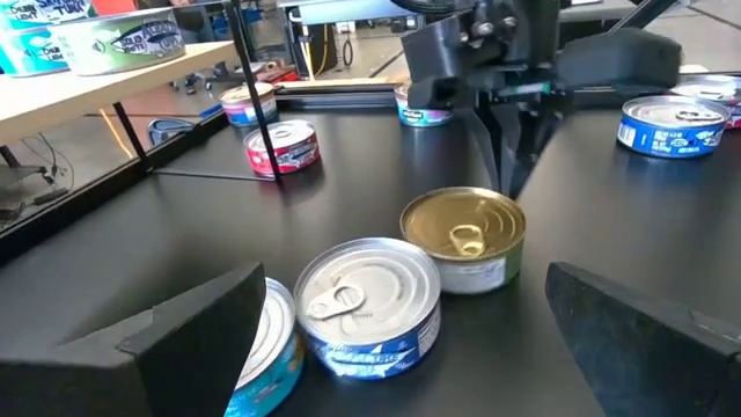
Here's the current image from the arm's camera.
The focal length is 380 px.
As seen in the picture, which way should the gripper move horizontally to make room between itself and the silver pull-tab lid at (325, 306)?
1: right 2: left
1
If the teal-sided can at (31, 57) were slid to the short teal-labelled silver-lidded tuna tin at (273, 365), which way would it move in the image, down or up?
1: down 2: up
1
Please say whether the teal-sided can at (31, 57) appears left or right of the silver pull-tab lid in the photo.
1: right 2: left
2
